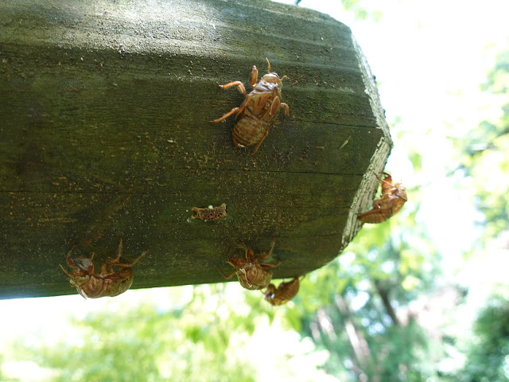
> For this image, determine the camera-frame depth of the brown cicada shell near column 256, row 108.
About 19.9 centimetres from the camera.
